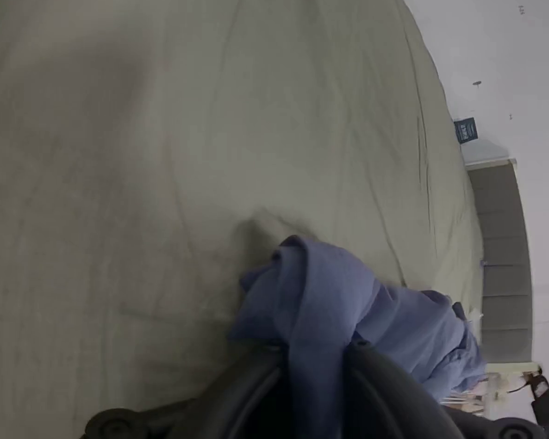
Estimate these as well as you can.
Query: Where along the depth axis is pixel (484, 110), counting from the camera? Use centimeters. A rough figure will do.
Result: 96 cm
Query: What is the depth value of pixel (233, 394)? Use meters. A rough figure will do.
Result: 0.07 m
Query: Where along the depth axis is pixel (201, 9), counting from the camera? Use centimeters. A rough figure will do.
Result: 9 cm
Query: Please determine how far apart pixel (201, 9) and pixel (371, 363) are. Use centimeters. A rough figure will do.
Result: 16 cm
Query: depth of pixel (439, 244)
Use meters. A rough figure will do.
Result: 0.38 m
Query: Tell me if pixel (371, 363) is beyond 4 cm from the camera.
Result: yes
